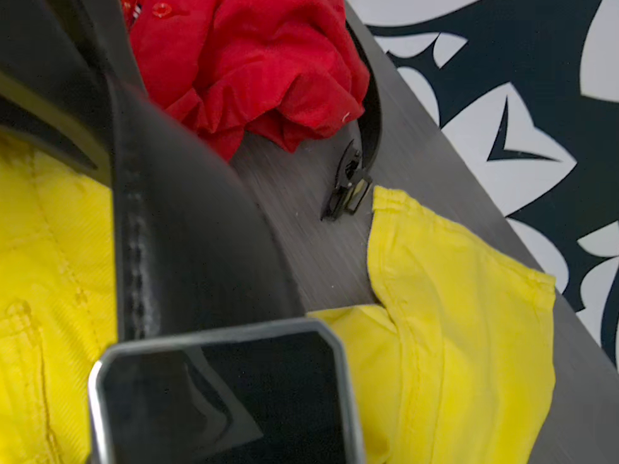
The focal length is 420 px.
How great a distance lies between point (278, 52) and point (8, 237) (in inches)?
8.44

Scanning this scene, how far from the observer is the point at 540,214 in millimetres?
552

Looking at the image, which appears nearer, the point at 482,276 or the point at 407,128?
the point at 482,276

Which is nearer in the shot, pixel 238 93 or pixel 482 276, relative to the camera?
pixel 238 93

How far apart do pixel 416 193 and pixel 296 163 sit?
139mm

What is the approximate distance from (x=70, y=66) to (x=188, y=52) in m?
0.199

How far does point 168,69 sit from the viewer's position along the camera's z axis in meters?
0.261

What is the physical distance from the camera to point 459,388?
328mm

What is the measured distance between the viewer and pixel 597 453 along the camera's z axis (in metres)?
0.425

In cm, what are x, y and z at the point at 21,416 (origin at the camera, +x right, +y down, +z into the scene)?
(-11.1, 6.7, 13.9)

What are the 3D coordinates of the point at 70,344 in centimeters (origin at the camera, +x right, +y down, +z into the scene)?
(-10.0, 4.4, 15.7)

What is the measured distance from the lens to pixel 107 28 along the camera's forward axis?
0.291 ft

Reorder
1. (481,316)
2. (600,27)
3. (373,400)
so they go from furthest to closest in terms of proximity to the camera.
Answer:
(600,27), (481,316), (373,400)

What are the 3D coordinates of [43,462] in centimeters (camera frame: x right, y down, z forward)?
(-10.0, 8.2, 13.7)

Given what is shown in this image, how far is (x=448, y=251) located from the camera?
0.443m

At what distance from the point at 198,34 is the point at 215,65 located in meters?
0.025

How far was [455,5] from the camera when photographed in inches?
22.04

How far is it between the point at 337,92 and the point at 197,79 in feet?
0.338

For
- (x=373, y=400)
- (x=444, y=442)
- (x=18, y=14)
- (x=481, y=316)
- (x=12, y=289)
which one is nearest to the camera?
(x=18, y=14)

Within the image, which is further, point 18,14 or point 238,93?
point 238,93

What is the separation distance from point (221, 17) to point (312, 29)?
2.62 inches

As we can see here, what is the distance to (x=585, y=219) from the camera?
1.739ft

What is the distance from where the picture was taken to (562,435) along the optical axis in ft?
1.354
